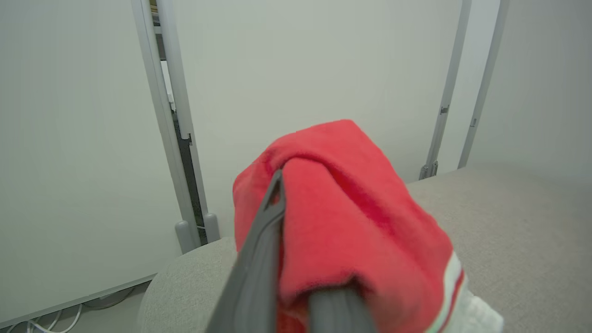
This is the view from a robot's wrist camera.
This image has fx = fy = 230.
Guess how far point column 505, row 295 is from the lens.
It's roughly 29.9 centimeters from the lens.

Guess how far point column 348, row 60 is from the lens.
It's roughly 70.8 centimeters from the lens.

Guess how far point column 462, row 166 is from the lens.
It's roughly 102.7 centimeters from the lens.

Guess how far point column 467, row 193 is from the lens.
It's roughly 56.4 centimeters from the lens.

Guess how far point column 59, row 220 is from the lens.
It's roughly 52.4 centimeters from the lens.

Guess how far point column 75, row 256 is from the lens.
It's roughly 56.9 centimeters from the lens.

